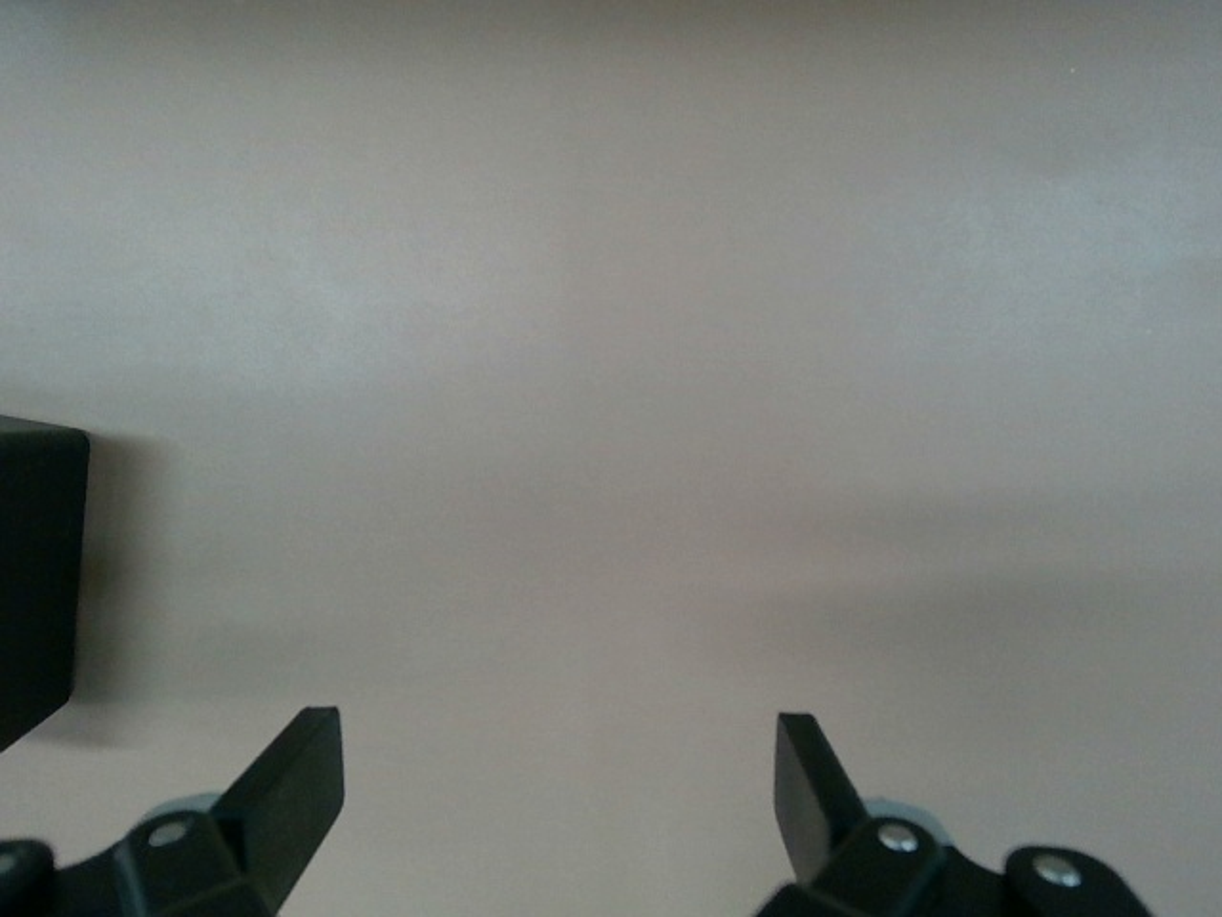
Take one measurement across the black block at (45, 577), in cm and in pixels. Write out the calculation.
True size ≈ 21.7 cm
Endpoints: (45, 425), (45, 719)
Size in the image = 719 − 425 = 294 px
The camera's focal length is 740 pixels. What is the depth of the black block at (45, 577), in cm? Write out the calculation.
Depth = focal length × true size / size in the image = 740 × 21.7 / 294 = 54.6 cm
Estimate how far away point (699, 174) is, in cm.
53.1
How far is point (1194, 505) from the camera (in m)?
0.546
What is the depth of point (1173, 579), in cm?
55.3
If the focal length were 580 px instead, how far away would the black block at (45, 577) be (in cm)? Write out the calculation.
Depth = focal length × true size / size in the image = 580 × 21.7 / 294 = 42.8 cm
